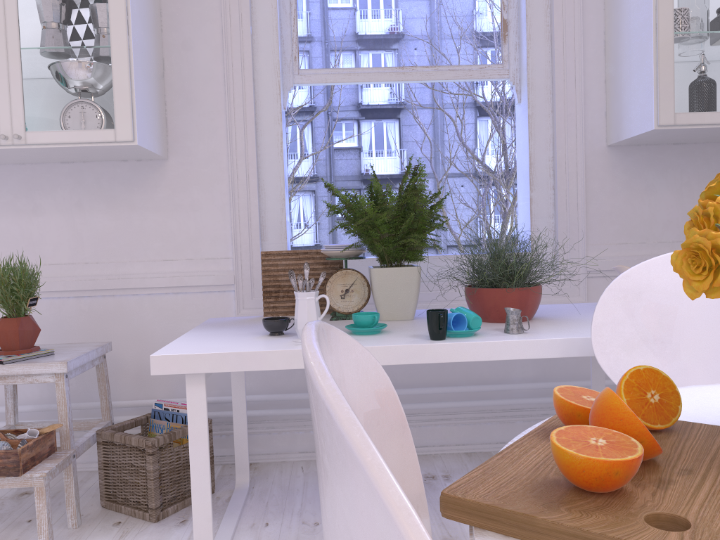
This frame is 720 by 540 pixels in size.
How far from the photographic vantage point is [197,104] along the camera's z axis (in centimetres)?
251

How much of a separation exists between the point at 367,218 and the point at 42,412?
165 centimetres

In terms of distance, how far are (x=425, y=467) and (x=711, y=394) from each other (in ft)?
5.17

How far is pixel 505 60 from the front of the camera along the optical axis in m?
2.68

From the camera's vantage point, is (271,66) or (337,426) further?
(271,66)

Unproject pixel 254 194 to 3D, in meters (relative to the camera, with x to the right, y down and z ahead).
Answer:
(-0.43, -0.31, 2.53)

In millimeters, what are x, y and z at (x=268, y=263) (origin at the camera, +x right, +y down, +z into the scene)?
(-329, -24, 2236)

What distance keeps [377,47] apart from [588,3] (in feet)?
2.89

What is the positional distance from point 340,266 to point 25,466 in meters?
1.15

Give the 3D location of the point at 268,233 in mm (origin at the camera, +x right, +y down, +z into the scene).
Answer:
(-380, -150, 2579)

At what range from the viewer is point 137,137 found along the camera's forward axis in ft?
6.98

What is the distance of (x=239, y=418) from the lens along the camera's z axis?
2245 mm

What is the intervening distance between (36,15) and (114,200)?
0.72 m

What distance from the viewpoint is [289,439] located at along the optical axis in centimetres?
257

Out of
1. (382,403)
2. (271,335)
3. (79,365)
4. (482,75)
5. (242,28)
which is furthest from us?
(482,75)

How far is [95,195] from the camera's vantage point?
251cm

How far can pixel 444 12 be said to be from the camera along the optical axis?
8.77 feet

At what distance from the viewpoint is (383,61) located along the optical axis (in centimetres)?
267

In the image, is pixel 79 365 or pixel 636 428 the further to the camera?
pixel 79 365

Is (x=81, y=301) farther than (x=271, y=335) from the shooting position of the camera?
Yes

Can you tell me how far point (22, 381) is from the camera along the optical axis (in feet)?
6.48

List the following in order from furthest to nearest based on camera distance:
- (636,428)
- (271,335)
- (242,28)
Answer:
(242,28) > (271,335) > (636,428)

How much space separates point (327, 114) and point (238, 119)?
343 centimetres
